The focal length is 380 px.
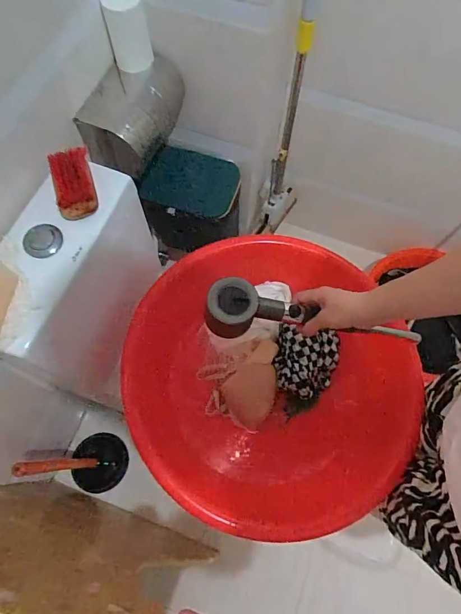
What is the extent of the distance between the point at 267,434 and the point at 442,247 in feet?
3.056

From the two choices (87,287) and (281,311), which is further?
(87,287)

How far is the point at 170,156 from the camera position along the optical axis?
2.818 feet

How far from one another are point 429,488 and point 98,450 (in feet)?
3.018

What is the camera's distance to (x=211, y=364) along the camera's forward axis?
0.793 meters

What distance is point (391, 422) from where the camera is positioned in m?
0.764

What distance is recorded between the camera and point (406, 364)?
788 millimetres

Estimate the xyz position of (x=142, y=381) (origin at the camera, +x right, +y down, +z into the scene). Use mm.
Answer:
(-176, 150, 769)

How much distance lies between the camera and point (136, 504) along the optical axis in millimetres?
1116

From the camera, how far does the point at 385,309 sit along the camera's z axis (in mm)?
484

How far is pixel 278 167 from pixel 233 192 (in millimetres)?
189

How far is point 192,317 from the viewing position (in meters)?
0.805

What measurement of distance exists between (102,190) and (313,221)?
0.877 m

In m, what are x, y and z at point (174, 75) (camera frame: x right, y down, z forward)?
(-0.111, -0.457, 0.757)

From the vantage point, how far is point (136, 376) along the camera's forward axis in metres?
0.764

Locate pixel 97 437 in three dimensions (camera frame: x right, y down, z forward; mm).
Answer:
(-403, 396, 1160)

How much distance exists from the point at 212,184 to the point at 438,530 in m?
0.802

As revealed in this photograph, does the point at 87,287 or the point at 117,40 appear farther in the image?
the point at 87,287

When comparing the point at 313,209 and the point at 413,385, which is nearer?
the point at 413,385

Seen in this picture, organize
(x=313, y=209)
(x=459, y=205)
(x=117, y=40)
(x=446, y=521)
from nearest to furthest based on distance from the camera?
1. (x=446, y=521)
2. (x=117, y=40)
3. (x=459, y=205)
4. (x=313, y=209)

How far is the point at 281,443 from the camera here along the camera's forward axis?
0.775m

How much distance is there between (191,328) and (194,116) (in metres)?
0.478

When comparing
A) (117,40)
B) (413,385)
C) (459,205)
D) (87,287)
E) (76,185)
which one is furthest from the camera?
(459,205)
